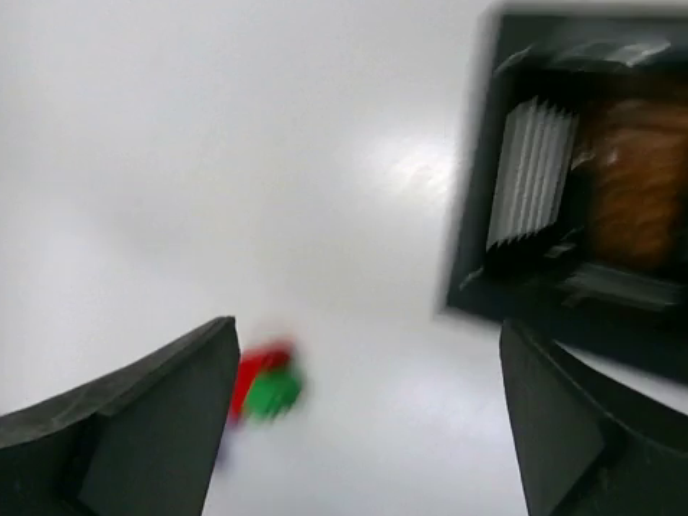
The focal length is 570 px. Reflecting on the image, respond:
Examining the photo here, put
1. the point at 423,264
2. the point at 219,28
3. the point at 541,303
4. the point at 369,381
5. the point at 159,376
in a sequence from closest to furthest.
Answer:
the point at 159,376, the point at 541,303, the point at 423,264, the point at 369,381, the point at 219,28

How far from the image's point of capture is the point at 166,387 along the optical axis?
4.14 inches

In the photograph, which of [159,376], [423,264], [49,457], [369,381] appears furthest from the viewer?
[369,381]

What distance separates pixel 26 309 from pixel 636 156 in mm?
600

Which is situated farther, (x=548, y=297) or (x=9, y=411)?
(x=9, y=411)

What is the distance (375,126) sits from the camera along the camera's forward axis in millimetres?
352

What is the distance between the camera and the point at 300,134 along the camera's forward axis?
1.262 ft

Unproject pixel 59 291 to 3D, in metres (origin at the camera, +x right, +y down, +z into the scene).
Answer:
(-0.276, 0.033, 0.571)

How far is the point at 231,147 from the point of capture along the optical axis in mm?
422

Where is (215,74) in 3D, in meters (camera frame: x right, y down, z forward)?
(-0.093, -0.134, 0.421)

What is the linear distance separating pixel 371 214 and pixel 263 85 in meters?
0.122

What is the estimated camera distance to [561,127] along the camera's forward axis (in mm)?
242

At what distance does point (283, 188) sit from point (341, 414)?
0.534 feet

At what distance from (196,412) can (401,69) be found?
0.268m

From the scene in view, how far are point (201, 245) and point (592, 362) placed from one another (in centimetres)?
33.9

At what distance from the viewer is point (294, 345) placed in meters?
0.411

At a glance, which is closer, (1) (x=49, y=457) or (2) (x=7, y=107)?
(1) (x=49, y=457)

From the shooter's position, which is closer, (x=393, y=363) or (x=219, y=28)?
(x=393, y=363)

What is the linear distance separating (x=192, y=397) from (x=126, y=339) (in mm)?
438

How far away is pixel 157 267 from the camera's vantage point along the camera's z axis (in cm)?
48.5

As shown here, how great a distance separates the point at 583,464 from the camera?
82 millimetres

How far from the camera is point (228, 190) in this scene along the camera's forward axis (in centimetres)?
42.8

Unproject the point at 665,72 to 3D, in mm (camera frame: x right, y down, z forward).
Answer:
(90, -52, 152)
